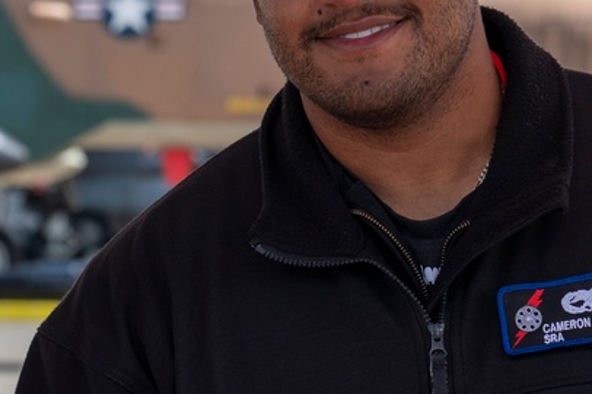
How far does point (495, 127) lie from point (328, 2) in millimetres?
326

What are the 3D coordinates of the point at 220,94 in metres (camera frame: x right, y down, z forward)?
(-0.80, -1.10, 16.40)

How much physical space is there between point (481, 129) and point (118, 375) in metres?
0.68

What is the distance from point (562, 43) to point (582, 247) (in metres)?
14.1

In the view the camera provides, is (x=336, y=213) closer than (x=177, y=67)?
Yes

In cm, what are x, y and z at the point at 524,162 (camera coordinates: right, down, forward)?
(33, -5, 228)

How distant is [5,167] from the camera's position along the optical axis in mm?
18301

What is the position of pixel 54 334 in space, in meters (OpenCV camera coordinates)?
(-0.38, 0.22, 2.36)

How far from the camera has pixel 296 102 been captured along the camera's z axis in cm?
248

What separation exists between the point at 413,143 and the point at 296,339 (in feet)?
1.19

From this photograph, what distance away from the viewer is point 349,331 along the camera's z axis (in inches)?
86.7

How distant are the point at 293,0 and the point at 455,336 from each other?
0.59 meters

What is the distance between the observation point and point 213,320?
7.39 feet

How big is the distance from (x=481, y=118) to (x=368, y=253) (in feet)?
1.14

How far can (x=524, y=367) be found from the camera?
7.07 ft

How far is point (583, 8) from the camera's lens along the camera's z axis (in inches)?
632

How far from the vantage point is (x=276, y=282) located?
2272 millimetres

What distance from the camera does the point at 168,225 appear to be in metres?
2.39

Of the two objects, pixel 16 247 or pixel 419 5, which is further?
pixel 16 247

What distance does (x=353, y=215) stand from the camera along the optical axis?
2266 millimetres

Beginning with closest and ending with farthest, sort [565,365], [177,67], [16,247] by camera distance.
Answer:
[565,365], [177,67], [16,247]

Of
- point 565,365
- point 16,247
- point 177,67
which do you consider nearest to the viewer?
point 565,365

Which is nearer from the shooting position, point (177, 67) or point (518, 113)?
point (518, 113)
